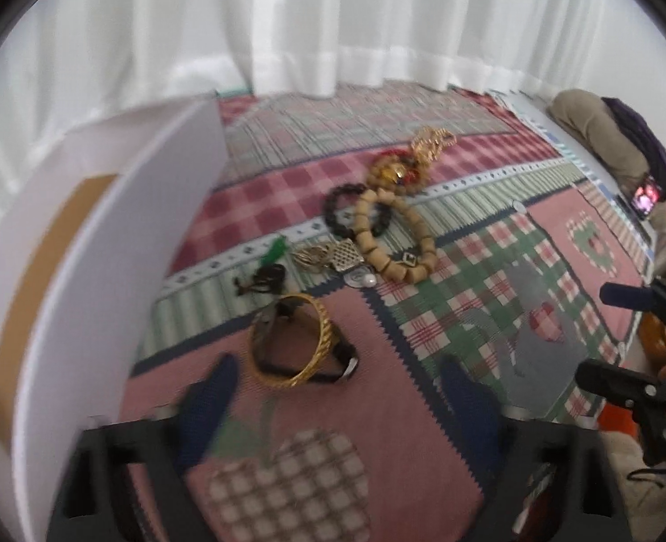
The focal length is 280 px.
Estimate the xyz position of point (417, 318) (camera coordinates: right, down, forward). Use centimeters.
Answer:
(6.6, 3.6, 20.3)

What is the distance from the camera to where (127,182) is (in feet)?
0.472

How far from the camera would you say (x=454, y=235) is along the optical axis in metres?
0.252

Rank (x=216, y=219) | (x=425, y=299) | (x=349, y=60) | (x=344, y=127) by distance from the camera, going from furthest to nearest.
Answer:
(x=349, y=60) → (x=344, y=127) → (x=216, y=219) → (x=425, y=299)

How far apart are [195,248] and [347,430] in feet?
0.657

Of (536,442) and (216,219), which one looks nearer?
(536,442)

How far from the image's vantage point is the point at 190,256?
0.227 meters

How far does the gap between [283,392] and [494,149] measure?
1.511 feet

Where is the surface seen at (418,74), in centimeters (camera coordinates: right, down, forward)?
(19.2, -45.3, 48.6)

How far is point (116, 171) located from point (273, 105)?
0.282 metres

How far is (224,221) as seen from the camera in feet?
0.820

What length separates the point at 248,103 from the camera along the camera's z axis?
1.340 feet

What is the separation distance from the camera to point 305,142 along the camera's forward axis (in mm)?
331

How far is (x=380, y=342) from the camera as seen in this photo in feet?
0.628

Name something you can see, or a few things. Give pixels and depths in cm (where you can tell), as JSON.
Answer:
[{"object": "patchwork quilt", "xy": [429, 414], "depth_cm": 16.2}, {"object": "red-and-gold bead string", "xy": [394, 173]}, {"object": "lit phone", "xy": [647, 198]}, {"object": "gold chain", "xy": [431, 142]}, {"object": "wooden bead bracelet", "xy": [423, 240]}, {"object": "black watch", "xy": [342, 353], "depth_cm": 17.6}]

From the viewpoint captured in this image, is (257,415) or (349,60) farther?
(349,60)

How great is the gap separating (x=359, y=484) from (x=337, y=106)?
491mm

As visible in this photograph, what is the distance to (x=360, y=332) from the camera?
0.196 m
